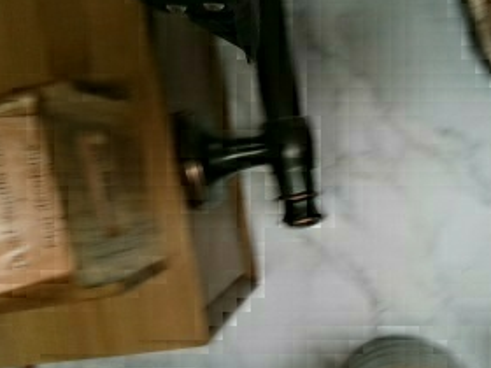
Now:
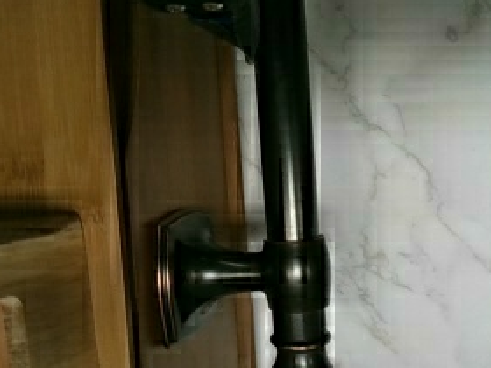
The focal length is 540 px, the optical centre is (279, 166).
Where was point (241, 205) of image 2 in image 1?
[229, 129]
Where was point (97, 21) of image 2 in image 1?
out of view
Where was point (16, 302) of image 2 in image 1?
[104, 138]
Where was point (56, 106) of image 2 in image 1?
[105, 14]
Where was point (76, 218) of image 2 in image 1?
[128, 95]
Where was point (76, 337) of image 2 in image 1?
[139, 179]
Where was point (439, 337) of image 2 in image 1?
[397, 214]
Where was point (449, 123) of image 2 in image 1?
[389, 45]
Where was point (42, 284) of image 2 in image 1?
[117, 131]
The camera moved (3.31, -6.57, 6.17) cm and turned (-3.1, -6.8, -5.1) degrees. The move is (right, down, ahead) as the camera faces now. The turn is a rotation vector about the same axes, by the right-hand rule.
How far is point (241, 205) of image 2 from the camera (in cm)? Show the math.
Match in image 1: (229, 129)
Lens distortion: small
Corrected for the turn = (229, 129) rotated by (3.1, 6.8, 5.1) degrees = (298, 98)
Parallax in y = 98 − 205 = -107 px
Pixels from centre = 98 − 166 = -68 px
Depth = (focal length × move down − pixels from centre × move ahead) ÷ parallax = (540 × (-6.57) − (-68) × 6.17) ÷ (-107) = (-3547.8 − (-419.56)) ÷ (-107) = -3128.24 ÷ (-107) = 29.2 cm
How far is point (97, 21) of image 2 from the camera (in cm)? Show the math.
Match in image 1: out of view, so can't triangulate
Estimated depth ≈ 17.7 cm
